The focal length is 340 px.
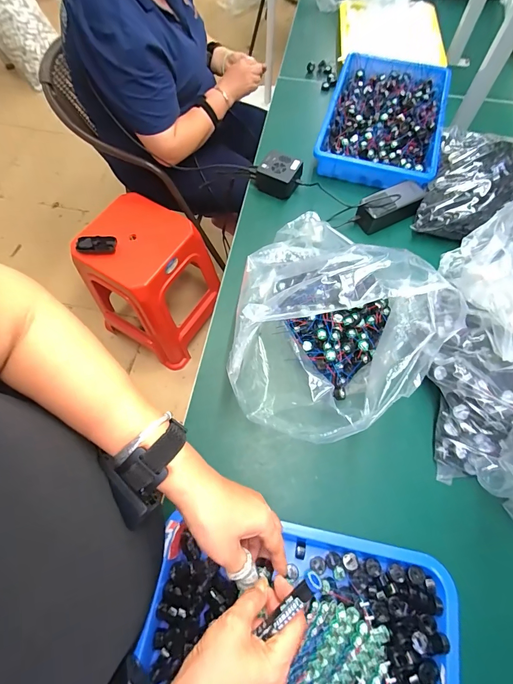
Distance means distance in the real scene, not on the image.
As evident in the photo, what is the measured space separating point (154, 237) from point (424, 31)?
3.136 ft

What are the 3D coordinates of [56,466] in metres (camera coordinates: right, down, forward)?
(-0.151, 0.094, 0.260)

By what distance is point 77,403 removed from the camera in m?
0.280

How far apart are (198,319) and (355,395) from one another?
823mm

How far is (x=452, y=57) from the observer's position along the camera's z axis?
0.919m

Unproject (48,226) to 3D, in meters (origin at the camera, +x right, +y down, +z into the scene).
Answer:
(-1.070, -0.592, 1.772)

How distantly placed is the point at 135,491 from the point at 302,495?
281 mm

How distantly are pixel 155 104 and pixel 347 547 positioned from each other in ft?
3.322

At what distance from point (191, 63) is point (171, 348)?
2.841 feet

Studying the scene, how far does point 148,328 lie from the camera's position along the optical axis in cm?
126.0

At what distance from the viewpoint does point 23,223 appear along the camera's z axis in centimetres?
181.8

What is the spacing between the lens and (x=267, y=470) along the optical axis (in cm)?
52.6

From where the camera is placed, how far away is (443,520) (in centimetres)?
53.4

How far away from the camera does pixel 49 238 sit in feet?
5.797

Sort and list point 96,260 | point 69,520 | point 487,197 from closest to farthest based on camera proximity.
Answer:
point 69,520, point 487,197, point 96,260

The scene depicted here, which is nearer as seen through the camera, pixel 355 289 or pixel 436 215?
pixel 355 289

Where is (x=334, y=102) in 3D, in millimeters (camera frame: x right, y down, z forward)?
(174, -537, 777)

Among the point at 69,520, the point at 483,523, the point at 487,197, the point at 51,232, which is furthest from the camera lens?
the point at 51,232

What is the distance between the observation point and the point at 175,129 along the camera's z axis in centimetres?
88.2

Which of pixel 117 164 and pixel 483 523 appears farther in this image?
pixel 117 164

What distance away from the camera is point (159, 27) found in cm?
81.8

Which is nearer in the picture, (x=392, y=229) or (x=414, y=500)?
(x=414, y=500)

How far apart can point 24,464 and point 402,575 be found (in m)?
0.469
